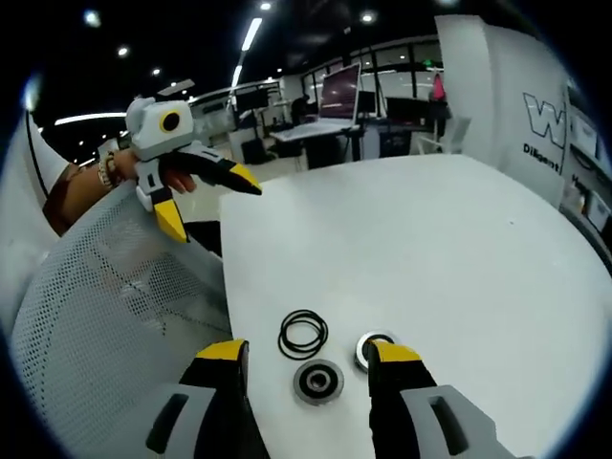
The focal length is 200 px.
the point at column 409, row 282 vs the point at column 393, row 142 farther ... point at column 393, row 142
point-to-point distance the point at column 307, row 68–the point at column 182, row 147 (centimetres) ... 517
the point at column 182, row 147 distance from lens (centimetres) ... 20
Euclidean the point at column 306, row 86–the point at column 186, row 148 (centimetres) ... 518
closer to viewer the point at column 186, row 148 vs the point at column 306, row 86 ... point at column 186, row 148
